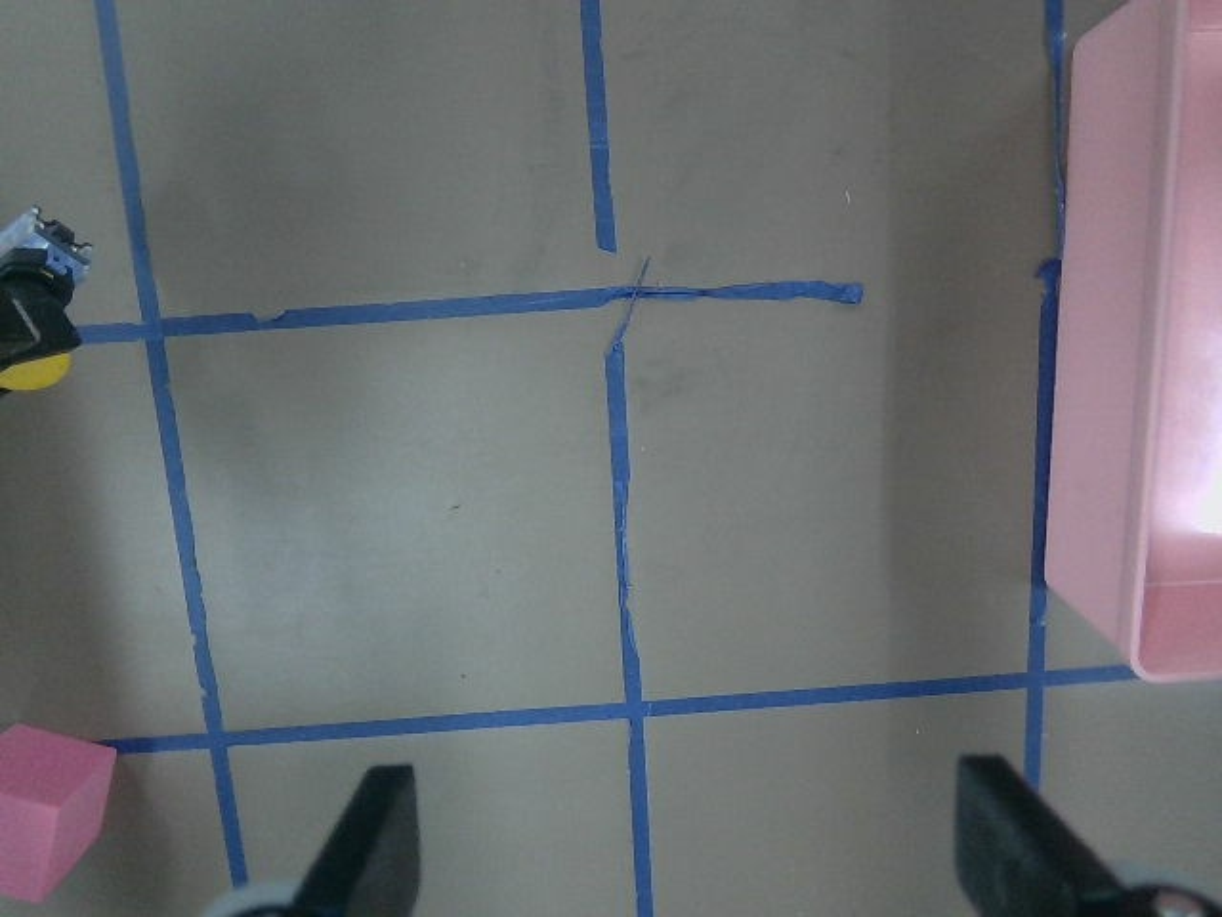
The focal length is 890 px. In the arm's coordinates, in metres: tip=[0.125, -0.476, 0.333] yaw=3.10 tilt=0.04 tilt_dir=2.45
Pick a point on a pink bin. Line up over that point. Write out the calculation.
Pink bin: at (1135, 497)
Where the gripper would land: (622, 489)
Gap right in the image: about 0.230 m
Gap up in the image: about 0.006 m
Image right, in the arm's axes = (cos(yaw), sin(yaw)) = (cos(3.10), sin(3.10)) = (-0.999, 0.042)
Image up, in the arm's axes = (-sin(yaw), cos(yaw)) = (-0.042, -0.999)
Move = gap right * image right + gap up * image up = 0.230 * (-0.999, 0.042) + 0.006 * (-0.042, -0.999) = (-0.230, 0.004) m
New position = tip + move = (0.125, -0.476) + (-0.230, 0.004) = (-0.105, -0.472) m
Length of the move = sqrt((-0.230)^2 + 0.004^2) = 0.230 m
Lined up before moving (within 0.02 m)? 0.230 >= 0.02, so no
